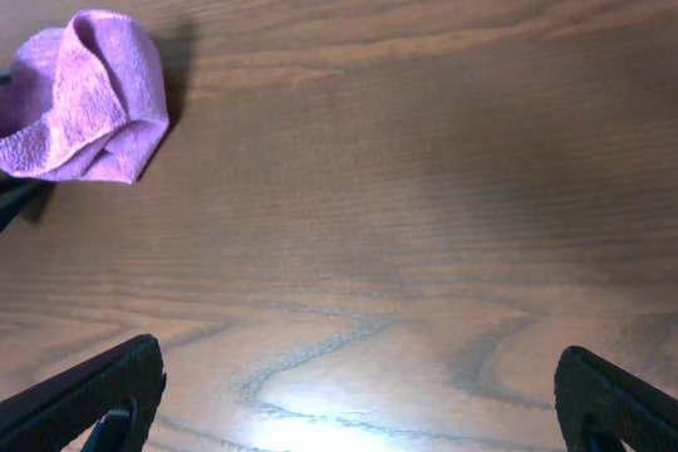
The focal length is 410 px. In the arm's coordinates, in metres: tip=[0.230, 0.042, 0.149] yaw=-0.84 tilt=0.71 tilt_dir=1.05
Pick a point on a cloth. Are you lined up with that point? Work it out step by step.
Cloth: pixel (75, 121)
Spot straight below the gripper: (429, 344)
Gap right in the image ≈ -0.238 m
Gap up in the image ≈ 0.151 m
Image right, in the arm's axes = (cos(yaw), sin(yaw)) = (cos(-0.84), sin(-0.84)) = (0.667, -0.745)
Image up, in the arm's axes = (-sin(yaw), cos(yaw)) = (0.745, 0.667)
Move = gap right × image right + gap up × image up = -0.238 × (0.667, -0.745) + 0.151 × (0.745, 0.667) = (-0.046, 0.278) m
Goal = tip + move = (0.230, 0.042) + (-0.046, 0.278) = (0.184, 0.320) m
Length of the move = √((-0.046)² + 0.278²) = 0.282 m
Lined up (within 0.02 m)? 0.282 ≥ 0.02, so no
